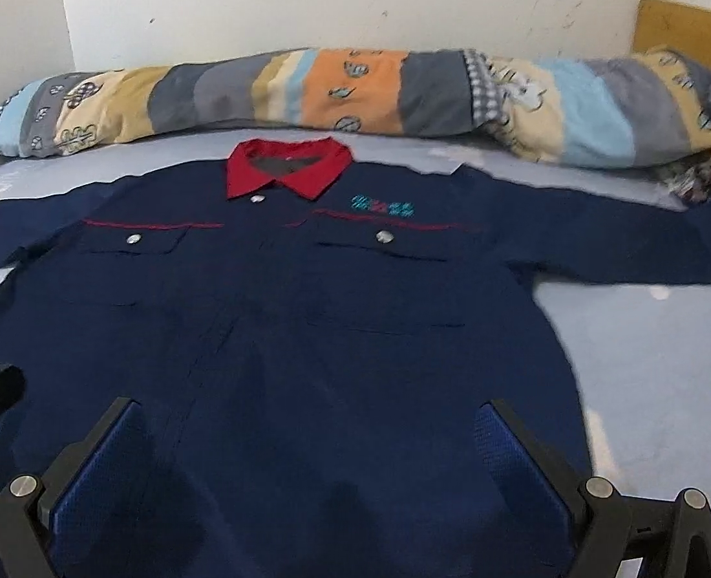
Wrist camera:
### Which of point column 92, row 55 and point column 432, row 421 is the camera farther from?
point column 92, row 55

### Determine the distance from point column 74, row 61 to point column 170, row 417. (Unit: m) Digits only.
1.498

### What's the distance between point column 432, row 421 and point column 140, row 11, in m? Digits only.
1.402

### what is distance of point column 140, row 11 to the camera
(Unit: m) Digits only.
0.915

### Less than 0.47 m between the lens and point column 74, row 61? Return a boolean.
False

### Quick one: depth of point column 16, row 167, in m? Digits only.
0.694

